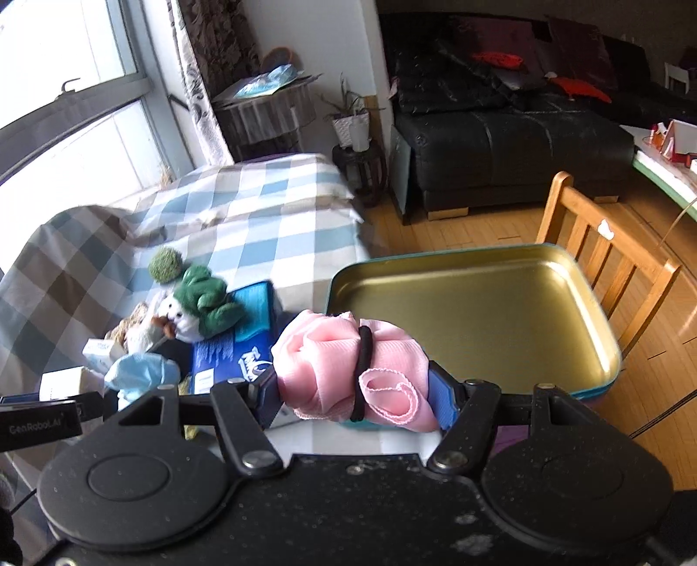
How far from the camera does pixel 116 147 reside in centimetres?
201.1

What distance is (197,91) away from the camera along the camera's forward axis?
2.638 feet

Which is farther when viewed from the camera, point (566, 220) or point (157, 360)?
point (566, 220)

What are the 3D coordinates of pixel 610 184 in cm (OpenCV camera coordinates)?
(105.0, -42.6, 99.8)

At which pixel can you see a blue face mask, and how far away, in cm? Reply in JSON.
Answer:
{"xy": [139, 374], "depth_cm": 24.8}

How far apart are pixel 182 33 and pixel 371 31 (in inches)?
25.76

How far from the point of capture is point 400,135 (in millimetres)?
1049

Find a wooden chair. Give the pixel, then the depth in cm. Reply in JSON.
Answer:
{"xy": [619, 284], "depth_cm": 31.3}

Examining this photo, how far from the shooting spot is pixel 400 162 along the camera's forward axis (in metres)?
1.075

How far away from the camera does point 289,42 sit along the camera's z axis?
3.068 ft

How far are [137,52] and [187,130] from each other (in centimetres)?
46.6

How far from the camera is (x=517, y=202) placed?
1074mm

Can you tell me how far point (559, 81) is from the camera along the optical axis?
1375mm

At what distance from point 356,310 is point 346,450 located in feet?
0.528

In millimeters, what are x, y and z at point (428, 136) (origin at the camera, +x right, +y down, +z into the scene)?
(216, -461, 909)

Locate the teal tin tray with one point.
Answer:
(579, 387)

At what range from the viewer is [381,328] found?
13.0cm

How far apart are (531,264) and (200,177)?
2.459 ft

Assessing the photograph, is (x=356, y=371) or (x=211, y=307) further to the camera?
(x=211, y=307)

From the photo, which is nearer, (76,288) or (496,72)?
(76,288)
